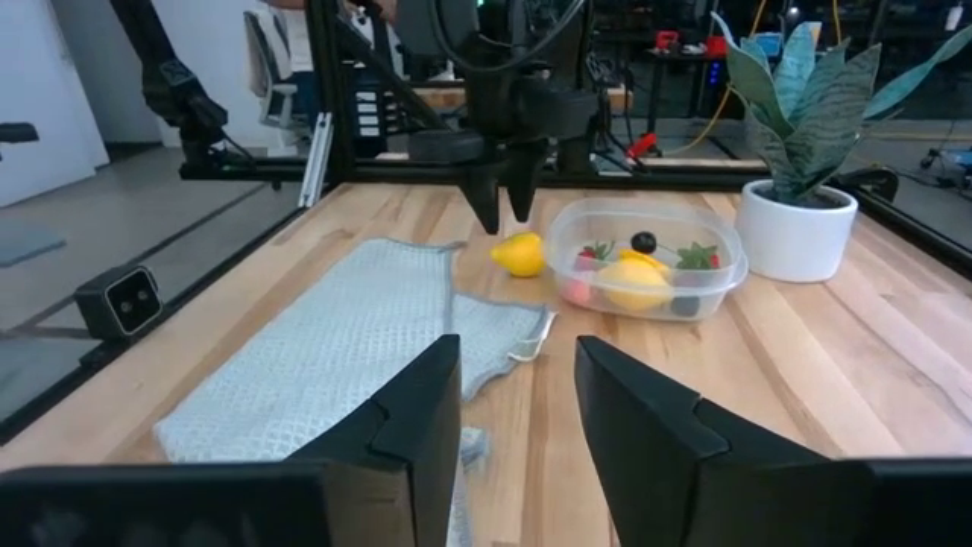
left or right of the gripper, the tupperware at (646, 263)? -> right
How deep is the tupperware at (646, 263) relative to the fingertips, in the gripper's pointing direction, in cm? Digits only. -> 27.9
